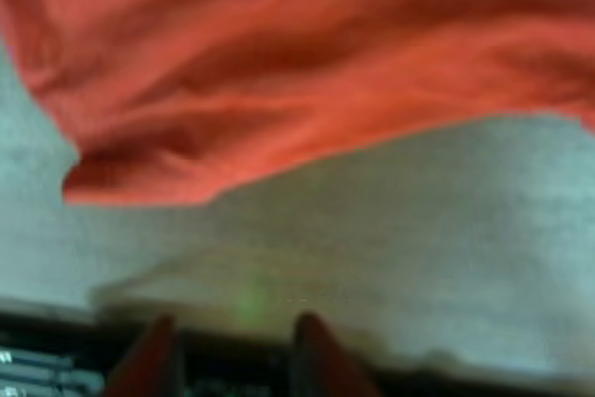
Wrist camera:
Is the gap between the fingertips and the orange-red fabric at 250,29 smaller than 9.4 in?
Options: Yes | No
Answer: Yes
